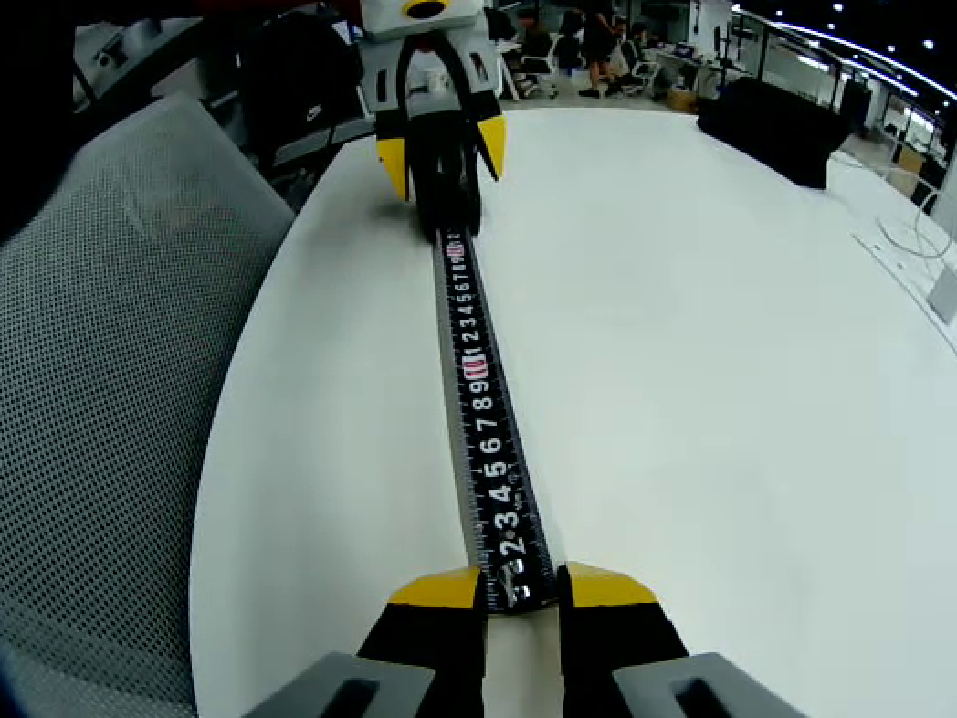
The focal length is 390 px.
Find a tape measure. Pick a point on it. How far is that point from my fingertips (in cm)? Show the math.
Where the fingertips would meet: at (523, 563), depth ≈ 12.5 cm
Tape measure: at (494, 486), depth ≈ 13.5 cm
Forward = object depth − fingertip depth = 13.5 − 12.5 = 1.0 cm
Right of the fingertips ≈ -1.0 cm
Down from the fingertips ≈ -2.6 cm
Distance = √(forward² + right² + down²) = √(1.0² + (-1.0)² + (-2.6)²) = 3.0 cm
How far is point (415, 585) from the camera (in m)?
0.087
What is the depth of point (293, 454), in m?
0.160
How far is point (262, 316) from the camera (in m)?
0.225
